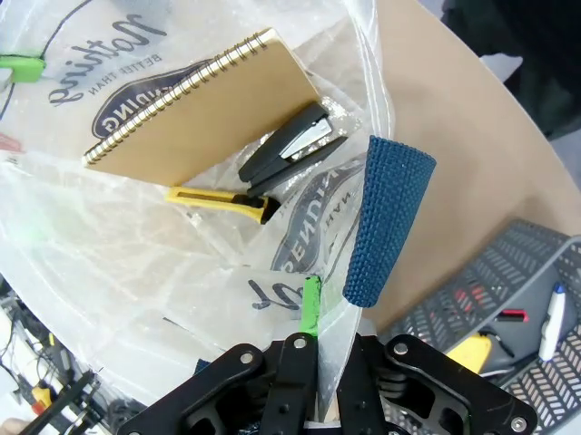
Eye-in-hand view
Point to the notebook.
(209, 109)

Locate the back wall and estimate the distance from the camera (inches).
not in the image

